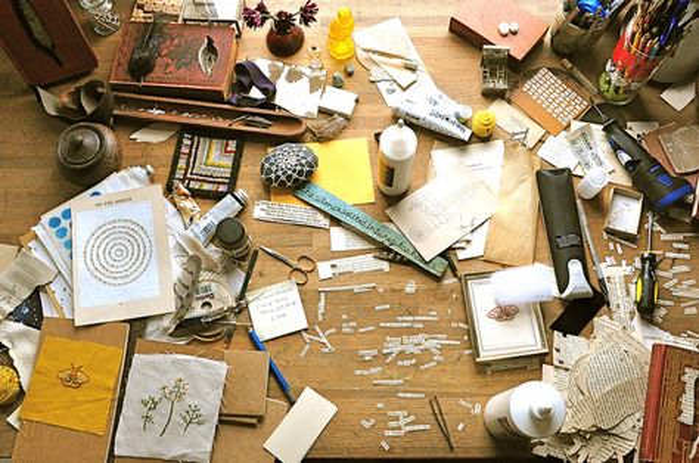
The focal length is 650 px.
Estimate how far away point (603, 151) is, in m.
1.292
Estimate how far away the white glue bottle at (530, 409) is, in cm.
99.4
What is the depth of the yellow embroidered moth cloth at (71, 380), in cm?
111.4
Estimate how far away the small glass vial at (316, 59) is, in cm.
138.1
